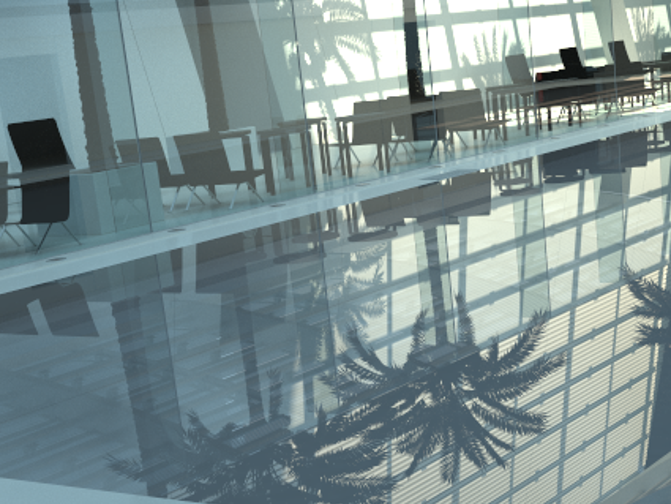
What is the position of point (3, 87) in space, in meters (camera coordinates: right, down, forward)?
(-3.04, -1.48, 13.00)

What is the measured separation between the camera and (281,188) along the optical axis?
16254mm

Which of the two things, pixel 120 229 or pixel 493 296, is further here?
pixel 120 229

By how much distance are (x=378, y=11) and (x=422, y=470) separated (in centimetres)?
1311

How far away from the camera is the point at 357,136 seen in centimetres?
1747

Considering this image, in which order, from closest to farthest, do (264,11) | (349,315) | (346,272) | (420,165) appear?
(349,315) → (346,272) → (264,11) → (420,165)

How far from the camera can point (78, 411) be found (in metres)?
6.99

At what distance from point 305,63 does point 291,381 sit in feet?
32.7

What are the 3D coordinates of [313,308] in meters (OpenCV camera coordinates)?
(-0.15, 0.38, 9.19)

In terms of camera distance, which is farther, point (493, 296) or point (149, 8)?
point (149, 8)

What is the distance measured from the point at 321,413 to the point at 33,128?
7655 mm

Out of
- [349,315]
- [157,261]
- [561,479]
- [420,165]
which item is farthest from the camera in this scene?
[420,165]

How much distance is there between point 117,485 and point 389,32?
13117 mm

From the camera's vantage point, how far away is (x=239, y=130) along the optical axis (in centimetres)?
1566

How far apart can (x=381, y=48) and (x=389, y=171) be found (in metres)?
1.53

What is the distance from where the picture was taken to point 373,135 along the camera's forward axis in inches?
699

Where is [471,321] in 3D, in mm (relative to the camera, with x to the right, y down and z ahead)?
(802, 413, 8145)

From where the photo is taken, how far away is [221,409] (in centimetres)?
667

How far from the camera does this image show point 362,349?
770cm

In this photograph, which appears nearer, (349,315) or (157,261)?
(349,315)

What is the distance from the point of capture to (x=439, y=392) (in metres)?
6.52

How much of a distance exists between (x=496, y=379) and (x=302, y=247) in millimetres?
5874

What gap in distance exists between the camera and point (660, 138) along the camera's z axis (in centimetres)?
1961
